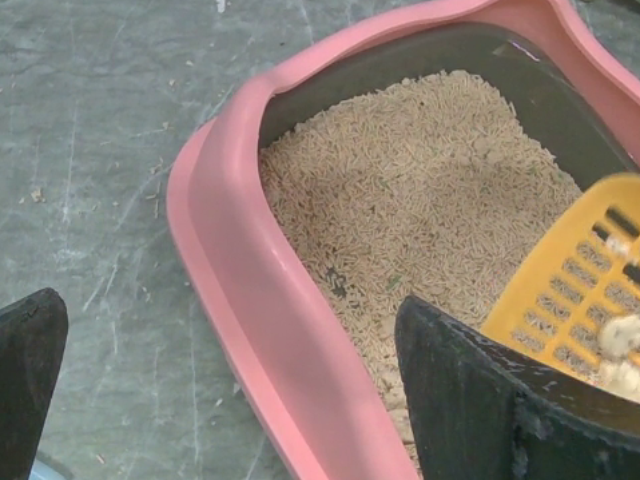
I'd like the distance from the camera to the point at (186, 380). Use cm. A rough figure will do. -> 34
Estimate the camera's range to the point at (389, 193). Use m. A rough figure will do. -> 0.39
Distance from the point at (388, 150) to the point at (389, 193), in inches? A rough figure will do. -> 1
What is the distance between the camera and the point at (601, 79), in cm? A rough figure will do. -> 35
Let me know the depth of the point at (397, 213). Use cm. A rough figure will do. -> 39
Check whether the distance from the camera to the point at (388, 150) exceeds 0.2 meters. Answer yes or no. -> Yes.
